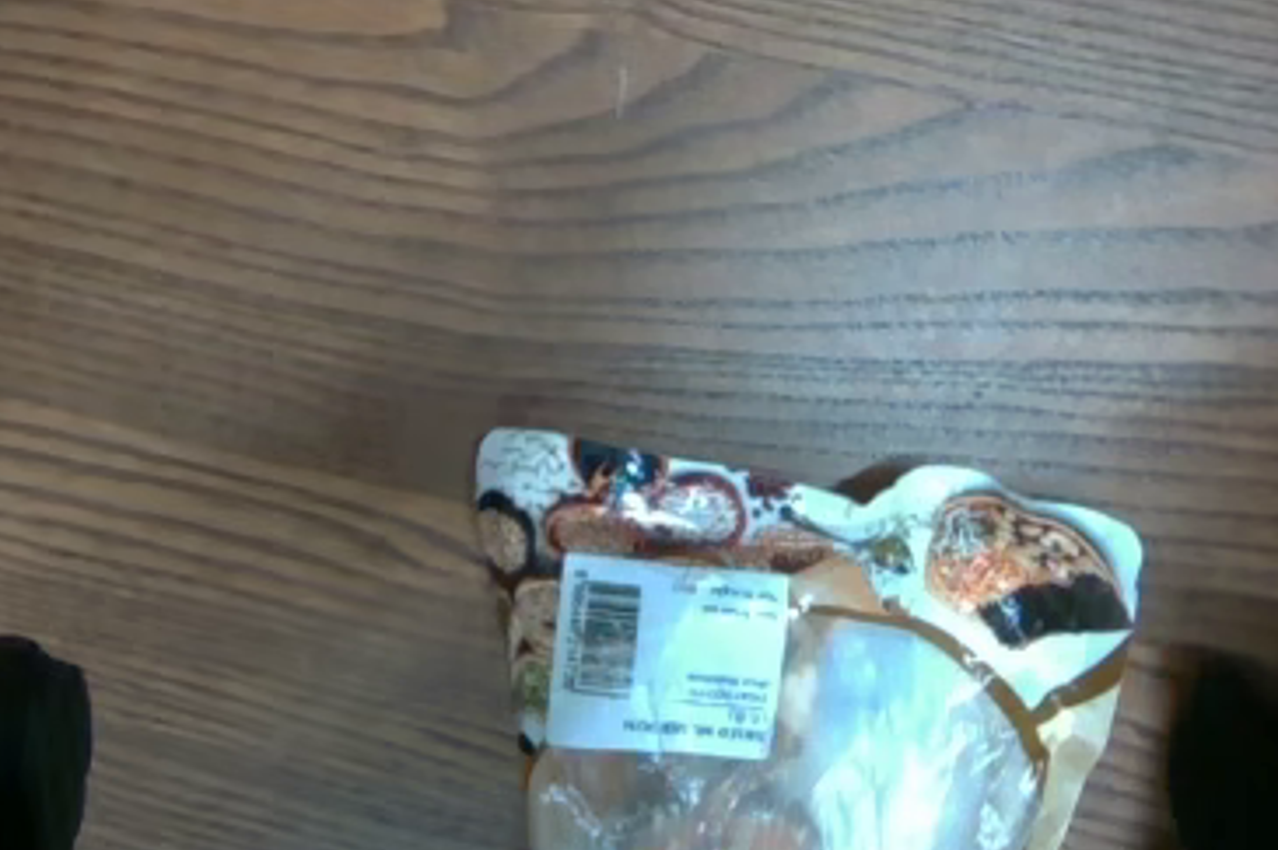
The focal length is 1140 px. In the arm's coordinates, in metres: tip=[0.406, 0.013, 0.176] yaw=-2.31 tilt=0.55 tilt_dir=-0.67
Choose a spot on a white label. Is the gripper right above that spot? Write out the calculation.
White label: pixel (667, 631)
Going straight down, the gripper lands at: (638, 522)
Error right in the image ≈ 0.006 m
Error up in the image ≈ -0.022 m
Image right, in the arm's axes = (cos(yaw), sin(yaw)) = (cos(-2.31), sin(-2.31)) = (-0.674, -0.739)
Image up, in the arm's axes = (-sin(yaw), cos(yaw)) = (0.739, -0.674)
Move = error right * image right + error up * image up = 0.006 * (-0.674, -0.739) + (-0.022) * (0.739, -0.674) = (-0.020, 0.010) m
New position = tip + move = (0.406, 0.013) + (-0.020, 0.010) = (0.386, 0.023) m
Distance to move = sqrt((-0.020)^2 + 0.010^2) = 0.022 m
Lined up (within 0.02 m)? 0.022 >= 0.02, so no
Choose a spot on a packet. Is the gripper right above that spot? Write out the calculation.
Packet: pixel (814, 666)
Going straight down, the gripper lands at: (638, 522)
Error right in the image ≈ 0.038 m
Error up in the image ≈ -0.030 m
Image right, in the arm's axes = (cos(yaw), sin(yaw)) = (cos(-2.31), sin(-2.31)) = (-0.674, -0.739)
Image up, in the arm's axes = (-sin(yaw), cos(yaw)) = (0.739, -0.674)
Move = error right * image right + error up * image up = 0.038 * (-0.674, -0.739) + (-0.030) * (0.739, -0.674) = (-0.048, -0.008) m
New position = tip + move = (0.406, 0.013) + (-0.048, -0.008) = (0.358, 0.005) m
Distance to move = sqrt((-0.048)^2 + (-0.008)^2) = 0.049 m
Lined up (within 0.02 m)? 0.049 >= 0.02, so no
